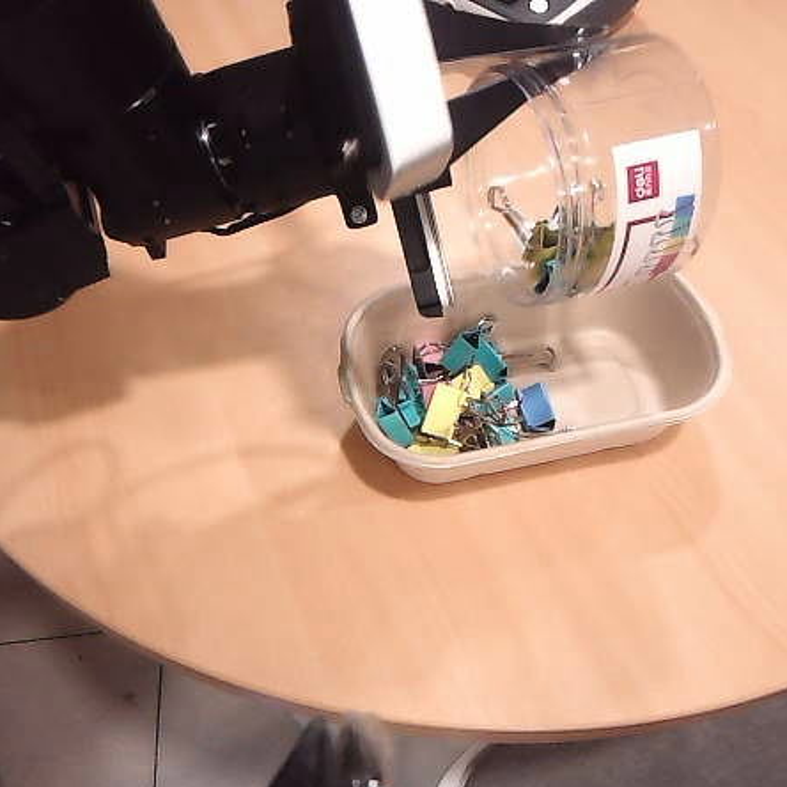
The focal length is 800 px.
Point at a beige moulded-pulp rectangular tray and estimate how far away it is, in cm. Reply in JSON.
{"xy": [638, 350], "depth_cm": 45.4}
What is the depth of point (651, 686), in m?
0.361
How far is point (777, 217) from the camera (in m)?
0.524
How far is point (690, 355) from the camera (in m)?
0.422
